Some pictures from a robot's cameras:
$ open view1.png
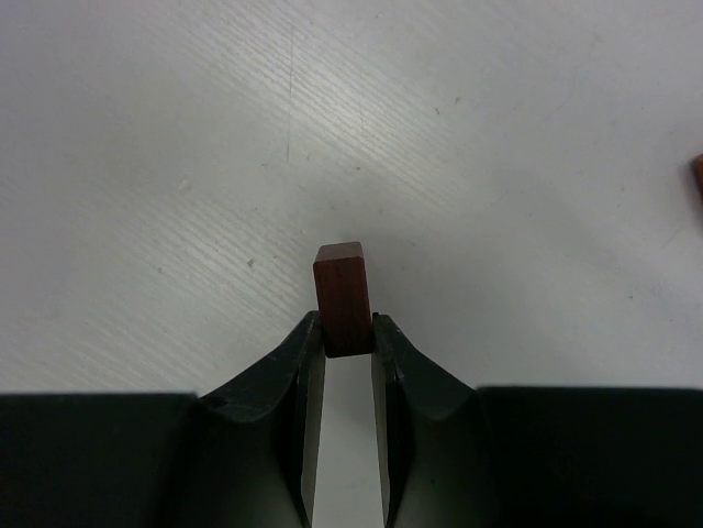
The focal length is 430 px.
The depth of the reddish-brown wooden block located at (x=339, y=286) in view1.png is 131 millimetres.
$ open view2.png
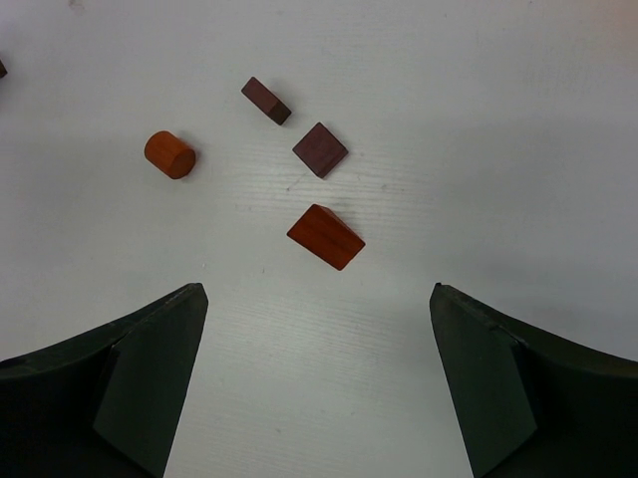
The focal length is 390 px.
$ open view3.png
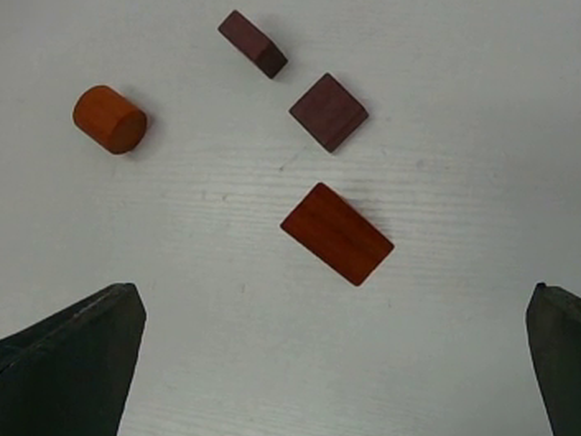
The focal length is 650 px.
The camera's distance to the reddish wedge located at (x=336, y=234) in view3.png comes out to 318 millimetres.
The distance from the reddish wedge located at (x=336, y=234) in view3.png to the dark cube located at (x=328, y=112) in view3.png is 65 millimetres.
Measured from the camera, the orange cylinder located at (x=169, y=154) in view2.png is 304 millimetres away.
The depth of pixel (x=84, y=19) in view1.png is 154 millimetres.
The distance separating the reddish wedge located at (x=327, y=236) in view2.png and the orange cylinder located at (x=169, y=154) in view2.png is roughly 139 millimetres.
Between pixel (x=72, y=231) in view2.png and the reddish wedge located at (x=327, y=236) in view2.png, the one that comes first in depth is the reddish wedge located at (x=327, y=236) in view2.png.
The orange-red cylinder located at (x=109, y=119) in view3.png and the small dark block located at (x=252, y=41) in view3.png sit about 88 millimetres from each other.
